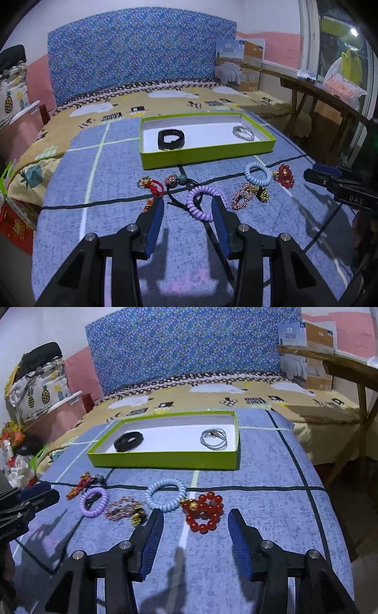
Measured from the camera, the green box located at 163,459 is 10 inches away.
A straight line from the pale blue coil located at 166,495 to the green box located at 163,459 would be 2 inches long.
Comparing the spot at 326,479 and the purple coil located at 95,502, the smaller distance from the camera belongs to the purple coil located at 95,502.
Of the spot at 176,534 and the pale blue coil located at 166,495, the lower depth value goes to the spot at 176,534.
Looking through the camera, the spot at 223,440 is about 12 inches away.
The estimated depth of the spot at 135,419 from the camera is 15 inches.
